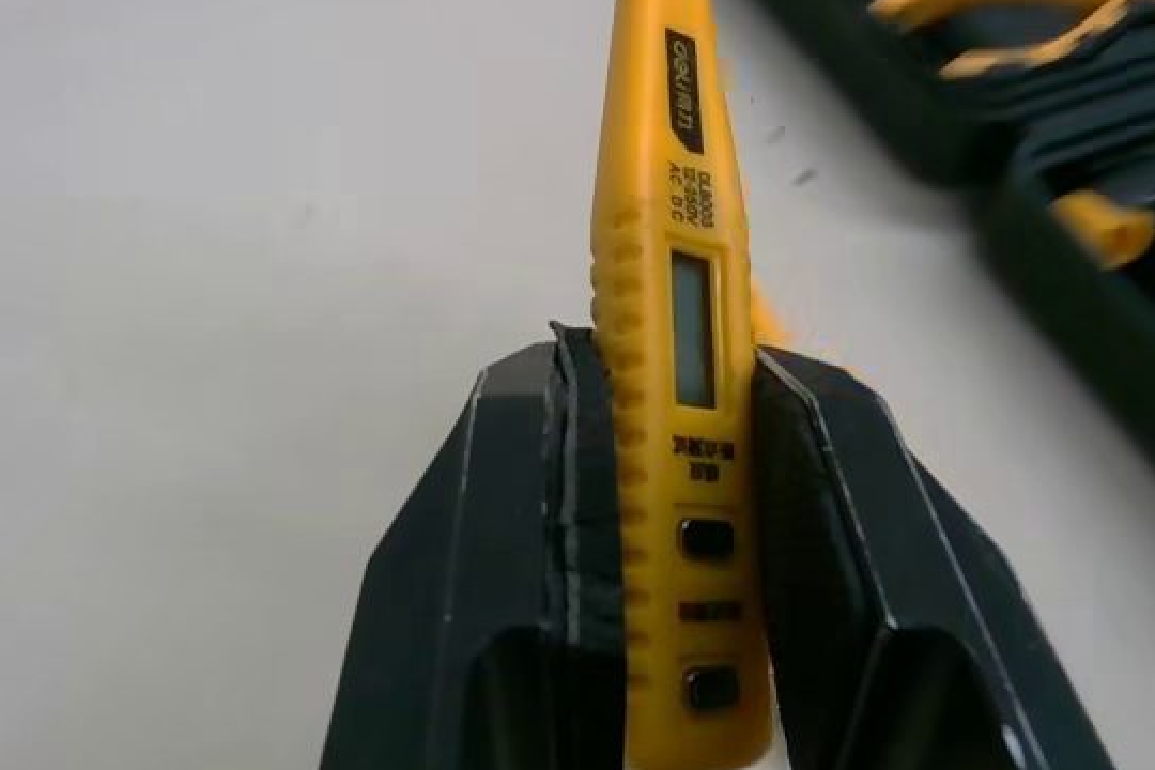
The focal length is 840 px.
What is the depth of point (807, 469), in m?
0.068
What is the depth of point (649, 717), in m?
0.074
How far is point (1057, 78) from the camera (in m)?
0.239
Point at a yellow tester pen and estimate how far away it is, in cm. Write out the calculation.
Position in the image: (668, 306)
Edge pixels: (599, 354), (757, 343)
Span in the image = √((757 − 599)² + (354 − 343)²) = 158 px
Real span ≈ 1.7 cm
Distance from the camera = focal length × real span ÷ span in the image = 840 × 1.7 ÷ 158 = 9.0 cm
